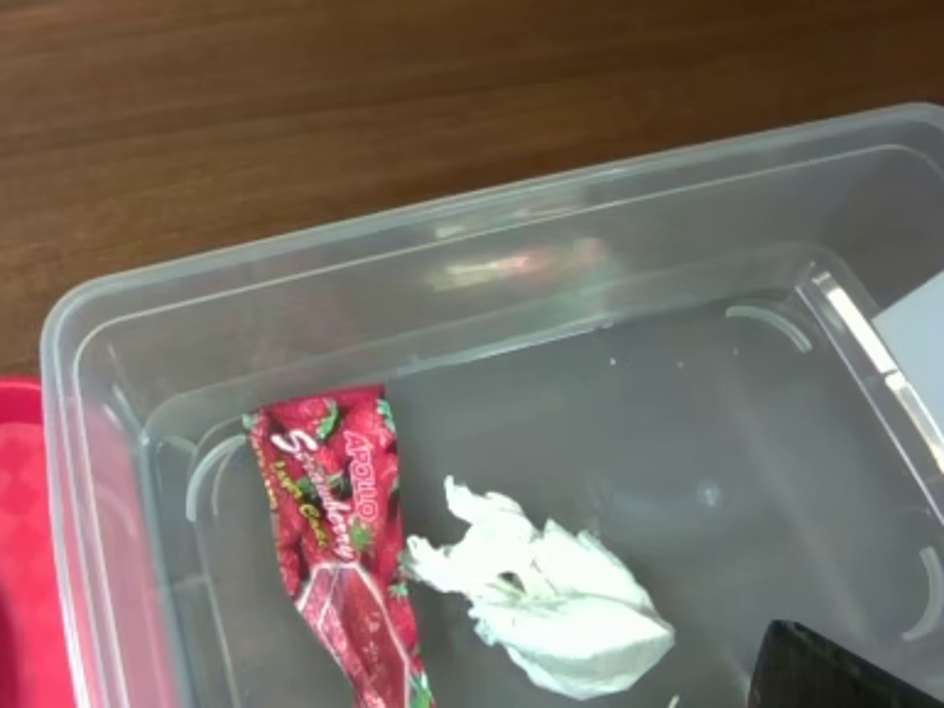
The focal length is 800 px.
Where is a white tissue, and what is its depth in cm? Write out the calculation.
Pixel: (550, 601)
Endpoints: (491, 643), (586, 531)
Span in pixels = √((586 − 491)² + (643 − 531)²) = 147 px
Actual span ≈ 5.0 cm
Depth = focal length × actual span ÷ span in pixels = 800 × 5.0 ÷ 147 = 27.2 cm
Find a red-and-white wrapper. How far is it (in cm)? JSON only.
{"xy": [356, 567], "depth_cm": 28.1}
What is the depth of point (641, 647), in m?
0.252
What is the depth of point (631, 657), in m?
0.253
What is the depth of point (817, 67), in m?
0.425
